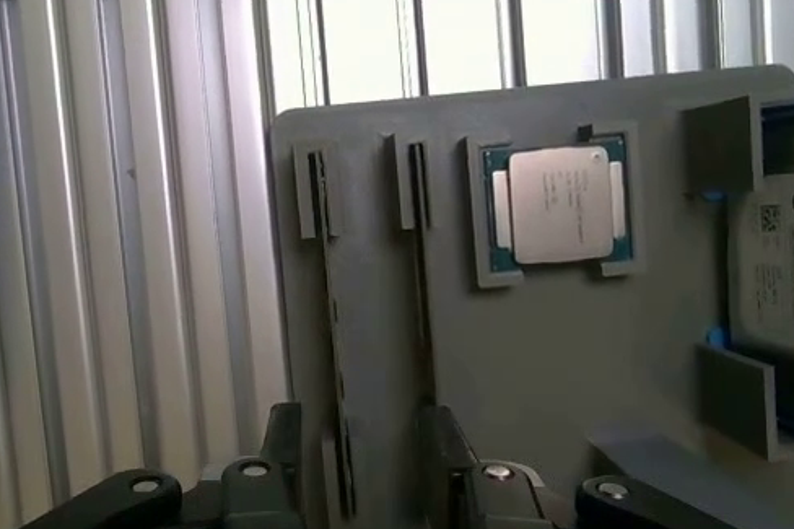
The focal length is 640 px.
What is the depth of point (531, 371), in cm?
25.5
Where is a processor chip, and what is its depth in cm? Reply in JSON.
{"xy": [562, 204], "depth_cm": 23.7}
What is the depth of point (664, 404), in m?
0.256
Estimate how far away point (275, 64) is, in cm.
25.8
